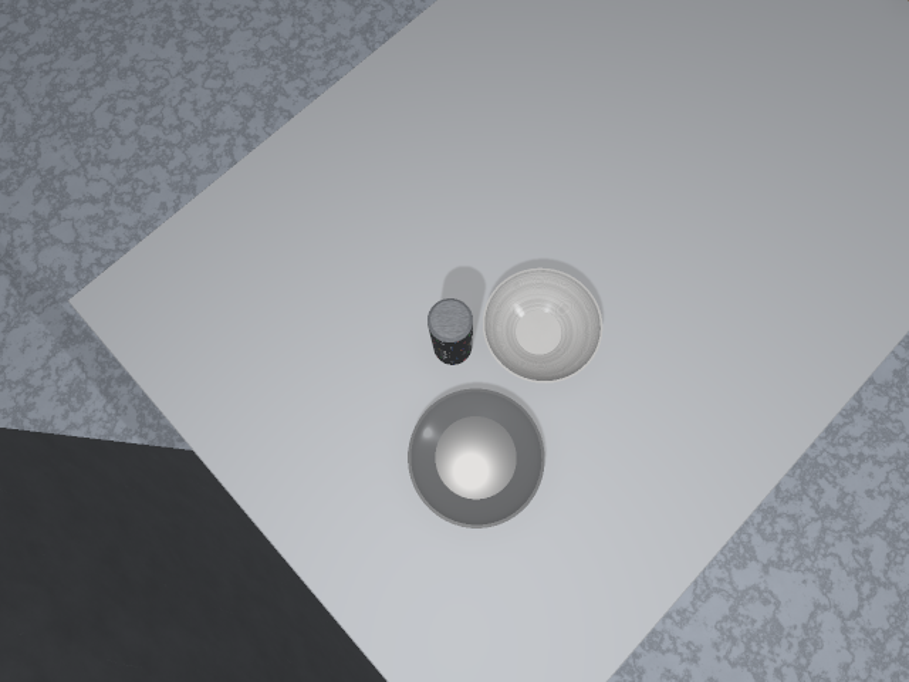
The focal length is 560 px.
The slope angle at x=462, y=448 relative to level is 0 deg.
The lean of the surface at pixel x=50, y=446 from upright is 0 deg.
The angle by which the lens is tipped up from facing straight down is 14 deg.
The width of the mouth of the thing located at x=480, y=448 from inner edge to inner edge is 166 mm.
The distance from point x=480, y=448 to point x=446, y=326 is 188 mm.
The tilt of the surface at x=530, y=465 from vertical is 60 deg.
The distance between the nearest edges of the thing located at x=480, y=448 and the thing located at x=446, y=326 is 38 mm.
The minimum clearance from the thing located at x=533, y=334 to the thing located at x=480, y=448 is 31 mm.
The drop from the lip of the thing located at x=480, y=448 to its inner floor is 18 mm.
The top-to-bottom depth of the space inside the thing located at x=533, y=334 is 41 mm.
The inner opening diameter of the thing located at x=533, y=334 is 151 mm.
